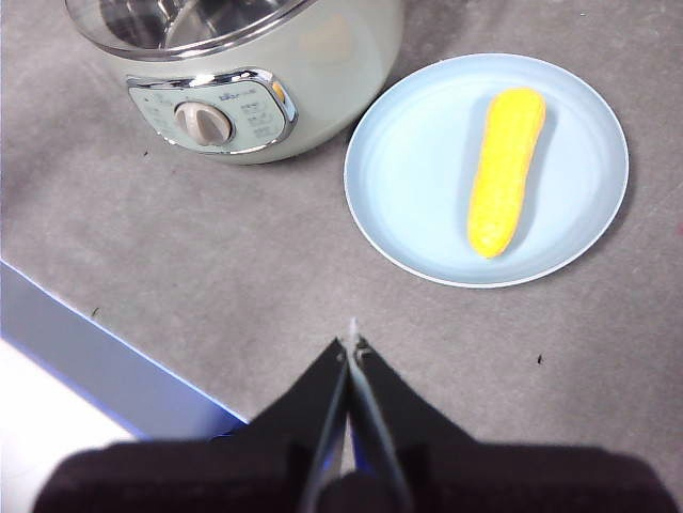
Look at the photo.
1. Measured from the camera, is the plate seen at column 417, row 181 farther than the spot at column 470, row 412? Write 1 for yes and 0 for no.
1
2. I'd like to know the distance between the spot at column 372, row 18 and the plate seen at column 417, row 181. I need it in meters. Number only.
0.122
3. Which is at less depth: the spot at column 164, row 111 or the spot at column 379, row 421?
spot at column 379, row 421
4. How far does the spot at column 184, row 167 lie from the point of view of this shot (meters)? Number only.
0.447
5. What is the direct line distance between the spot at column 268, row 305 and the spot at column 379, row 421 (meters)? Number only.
0.292
